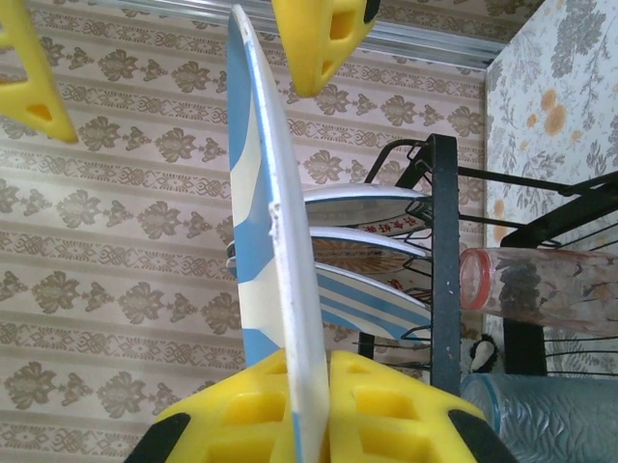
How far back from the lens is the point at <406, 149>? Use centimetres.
Around 72.0 centimetres
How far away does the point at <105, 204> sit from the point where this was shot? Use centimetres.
Around 64.1 centimetres
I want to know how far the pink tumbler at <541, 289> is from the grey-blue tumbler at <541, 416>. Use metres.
Around 0.111 metres
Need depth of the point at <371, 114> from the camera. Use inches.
Around 28.7 inches
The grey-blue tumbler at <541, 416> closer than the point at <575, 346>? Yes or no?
Yes
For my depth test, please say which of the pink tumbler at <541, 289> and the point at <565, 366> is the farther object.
The point at <565, 366>
